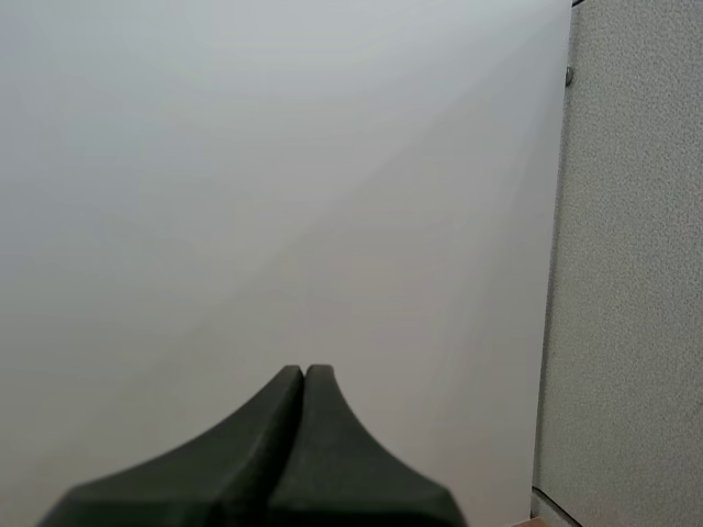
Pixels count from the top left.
### How far is the surface at (271, 57) from where the picture was taken in inches?
14.3 in or so.

### From the camera, how far is the surface at (30, 413) in inches?
Looks like 14.3 in.

### Is it the case that the surface at (628, 350) is closer to the camera than the surface at (166, 220)? Answer yes or no.
No.

### Depth reading at the surface at (223, 214) in inches?
I'd estimate 14.9 in.

### depth from camera for the surface at (310, 262)
Give it in inches.
Depth: 16.2 in.

### What depth does the camera see the surface at (130, 287) at in inches?
Approximately 14.4 in.

### What is the distance between the surface at (130, 287) and the surface at (628, 350), measured point to point in inches?
18.7 in

